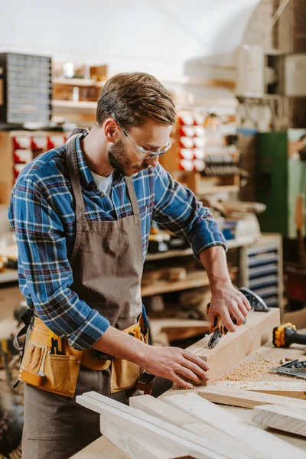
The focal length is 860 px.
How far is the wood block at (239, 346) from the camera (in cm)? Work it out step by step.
Endpoints: (199, 356), (279, 308)
True size ≈ 22.4 cm
Apparent size = √((279 - 199)² + (356 - 308)²) = 93 px
Distance from the camera = focal length × true size / apparent size = 860 × 22.4 / 93 = 207.1 cm
